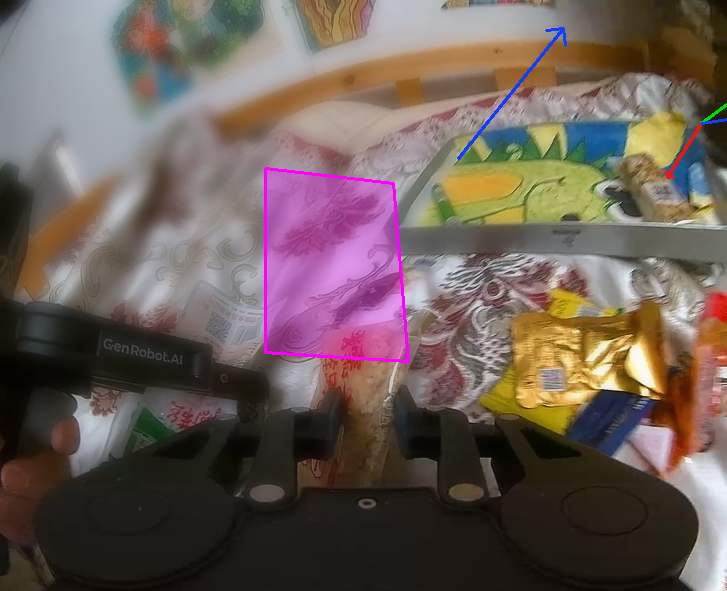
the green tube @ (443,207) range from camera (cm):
37.8
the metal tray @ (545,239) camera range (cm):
24.9
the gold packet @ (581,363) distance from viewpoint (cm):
16.1
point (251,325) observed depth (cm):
30.6
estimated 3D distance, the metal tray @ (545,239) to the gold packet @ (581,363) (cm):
12.8
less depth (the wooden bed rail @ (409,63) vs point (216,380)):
point (216,380)
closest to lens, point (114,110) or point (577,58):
point (577,58)
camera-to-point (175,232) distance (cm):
47.6
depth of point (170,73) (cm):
60.4
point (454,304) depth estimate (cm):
25.3
